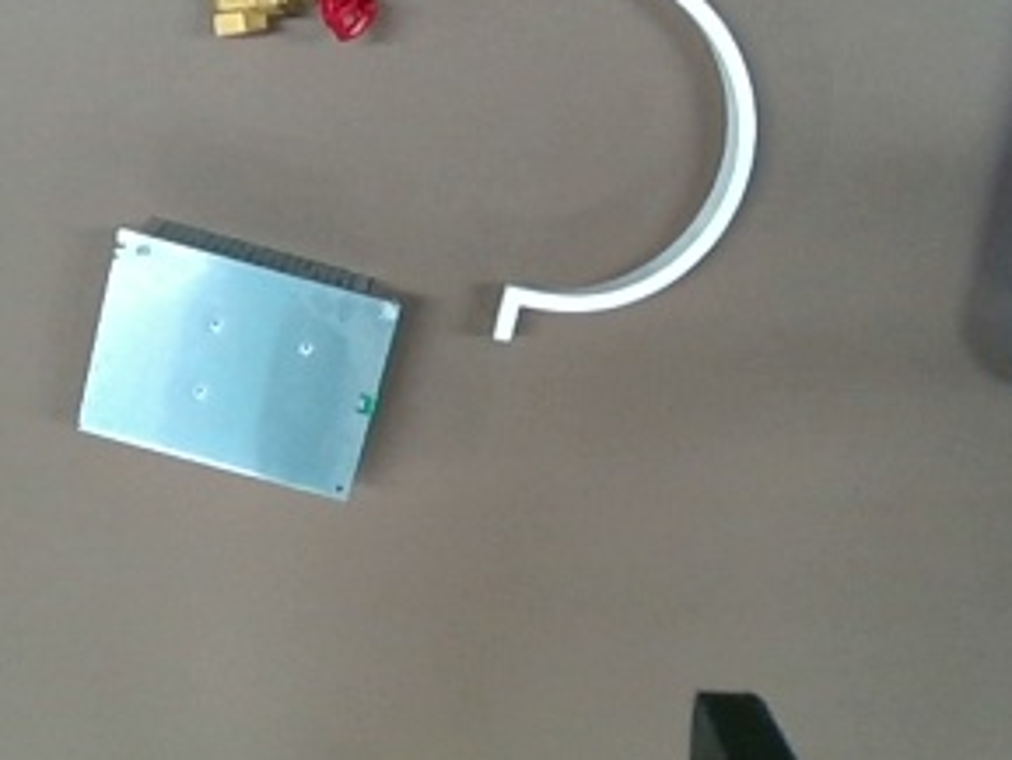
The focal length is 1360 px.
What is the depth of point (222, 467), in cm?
66.6
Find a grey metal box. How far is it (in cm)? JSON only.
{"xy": [236, 351], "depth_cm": 61.4}
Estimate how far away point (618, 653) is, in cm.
67.6
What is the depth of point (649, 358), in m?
0.641
